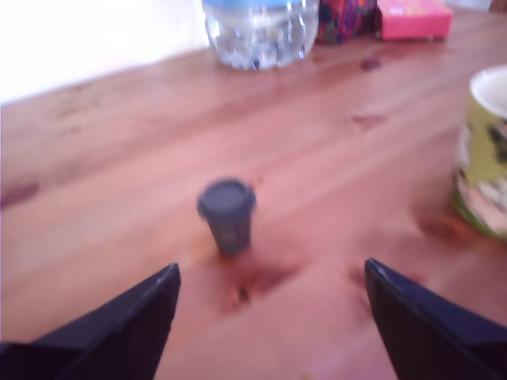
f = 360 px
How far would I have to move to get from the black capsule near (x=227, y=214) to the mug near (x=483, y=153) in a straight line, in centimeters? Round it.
15 centimeters

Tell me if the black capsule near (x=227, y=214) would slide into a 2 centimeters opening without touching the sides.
no

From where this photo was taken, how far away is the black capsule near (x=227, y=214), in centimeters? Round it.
20 centimeters

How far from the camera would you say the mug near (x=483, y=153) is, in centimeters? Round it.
20 centimeters

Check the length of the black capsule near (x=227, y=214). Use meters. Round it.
0.05 meters

